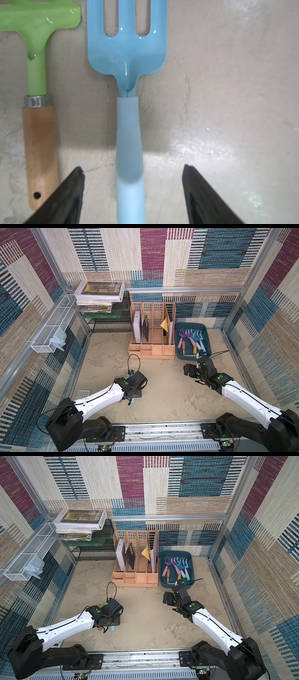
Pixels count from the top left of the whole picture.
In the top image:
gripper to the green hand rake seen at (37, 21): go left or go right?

left

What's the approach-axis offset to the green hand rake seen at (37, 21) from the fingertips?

0.067 m

